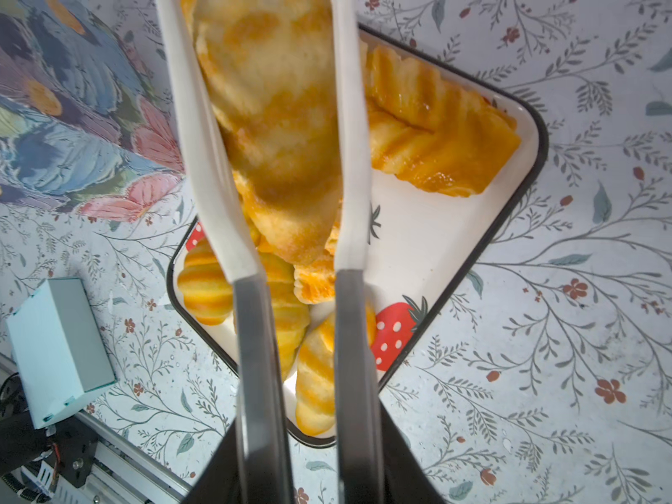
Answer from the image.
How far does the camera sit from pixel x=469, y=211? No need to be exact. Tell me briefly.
Somewhere near 0.26 metres.
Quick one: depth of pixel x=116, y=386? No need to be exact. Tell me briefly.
That's 0.36 metres.
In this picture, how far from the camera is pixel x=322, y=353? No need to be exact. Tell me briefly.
Depth: 0.25 metres.
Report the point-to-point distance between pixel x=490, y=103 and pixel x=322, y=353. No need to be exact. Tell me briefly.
0.25 metres
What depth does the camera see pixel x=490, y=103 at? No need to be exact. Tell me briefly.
0.26 metres or so.
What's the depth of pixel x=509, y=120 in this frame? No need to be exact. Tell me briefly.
Estimated at 0.23 metres.
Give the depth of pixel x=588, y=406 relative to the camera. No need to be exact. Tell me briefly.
Looks like 0.24 metres.
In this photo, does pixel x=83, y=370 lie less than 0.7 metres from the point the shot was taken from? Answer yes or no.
yes
